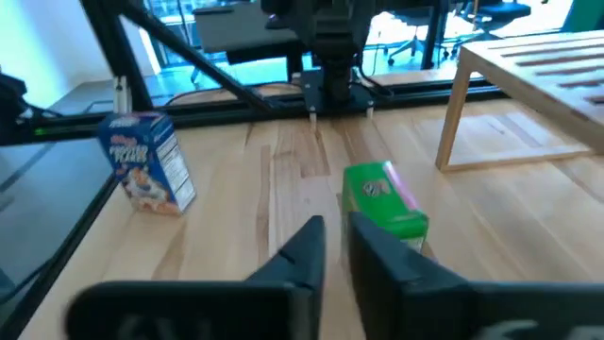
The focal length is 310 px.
Q: Which one is more in the foreground, the spot at pixel <89, 44> or the spot at pixel <294, 66>?
(A) the spot at pixel <294, 66> (B) the spot at pixel <89, 44>
A: A
Q: Estimate the distance between the camera and the spot at pixel <320, 210>.
(A) 25 cm (B) 39 cm (C) 60 cm
A: B
Q: the depth at the blue cereal box at <146, 170>?
(A) 19 cm (B) 6 cm (C) 35 cm (D) 11 cm
A: C
Q: distance camera the spot at pixel <8, 62>
(A) 43 cm (B) 139 cm (C) 77 cm (D) 251 cm
A: D
Q: Less than 80 cm between the lens and the spot at pixel <92, 25>?
(A) Yes (B) No
A: A
Q: Depth to the spot at pixel <313, 111>, please.
(A) 56 cm (B) 31 cm
A: A
Q: How much is the distance from the spot at pixel <92, 25> to the blue cereal box at <146, 170>?
(A) 16 cm (B) 28 cm
A: B
